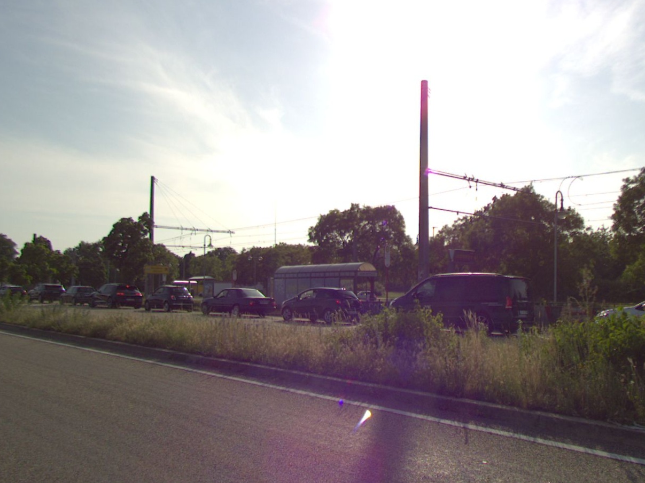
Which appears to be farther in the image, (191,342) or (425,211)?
(425,211)

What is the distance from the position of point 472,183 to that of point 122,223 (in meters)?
30.0

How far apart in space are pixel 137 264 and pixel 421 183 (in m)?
28.2

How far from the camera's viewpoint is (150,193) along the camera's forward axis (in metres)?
52.3

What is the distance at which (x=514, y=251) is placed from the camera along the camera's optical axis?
117 feet

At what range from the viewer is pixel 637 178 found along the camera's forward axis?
29785mm

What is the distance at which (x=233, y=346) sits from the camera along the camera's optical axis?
9.44m

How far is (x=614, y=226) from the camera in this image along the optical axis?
30555 millimetres

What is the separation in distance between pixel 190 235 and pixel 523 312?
141 feet

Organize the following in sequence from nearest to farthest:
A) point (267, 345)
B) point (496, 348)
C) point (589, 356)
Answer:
1. point (589, 356)
2. point (496, 348)
3. point (267, 345)

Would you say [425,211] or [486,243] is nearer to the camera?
[425,211]

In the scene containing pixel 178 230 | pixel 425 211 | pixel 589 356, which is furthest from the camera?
pixel 178 230

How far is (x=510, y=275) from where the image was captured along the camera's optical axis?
35.7 meters

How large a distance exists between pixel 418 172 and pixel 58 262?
204 feet

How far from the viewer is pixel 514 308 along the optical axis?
15605mm

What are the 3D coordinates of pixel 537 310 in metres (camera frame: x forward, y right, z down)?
(18.21, 7.61, 2.38)

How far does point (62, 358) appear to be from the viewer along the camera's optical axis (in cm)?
1064

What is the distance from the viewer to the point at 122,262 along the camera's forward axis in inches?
1757

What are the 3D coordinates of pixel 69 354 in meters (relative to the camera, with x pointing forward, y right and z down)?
(11.35, -5.16, 2.27)

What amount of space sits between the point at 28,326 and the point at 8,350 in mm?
4353

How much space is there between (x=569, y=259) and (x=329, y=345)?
32.0 m

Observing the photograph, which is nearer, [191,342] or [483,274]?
[191,342]

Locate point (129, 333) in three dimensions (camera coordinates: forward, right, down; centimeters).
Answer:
(1186, -415, 196)
